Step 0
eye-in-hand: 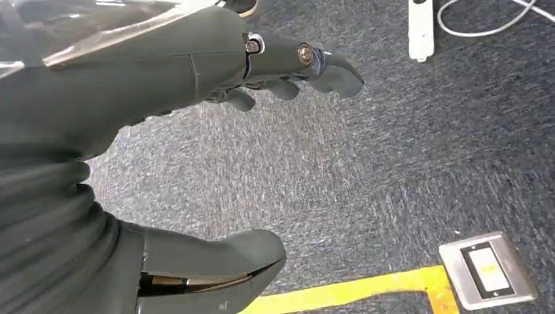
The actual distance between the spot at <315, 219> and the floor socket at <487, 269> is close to 34 centimeters.
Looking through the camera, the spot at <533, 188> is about 52 centimeters away.
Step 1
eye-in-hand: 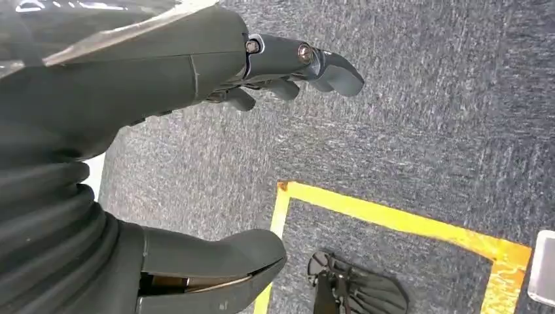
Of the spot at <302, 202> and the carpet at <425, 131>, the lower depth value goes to the carpet at <425, 131>.
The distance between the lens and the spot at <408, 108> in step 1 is 58 centimeters.
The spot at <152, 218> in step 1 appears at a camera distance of 114 centimeters.
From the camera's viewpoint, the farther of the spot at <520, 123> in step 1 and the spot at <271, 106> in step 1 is the spot at <271, 106> in step 1.
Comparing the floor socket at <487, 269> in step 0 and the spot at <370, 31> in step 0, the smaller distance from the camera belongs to the floor socket at <487, 269> in step 0.
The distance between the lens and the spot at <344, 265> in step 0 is 61 centimeters.
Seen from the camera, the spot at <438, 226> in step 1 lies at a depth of 54 centimeters.
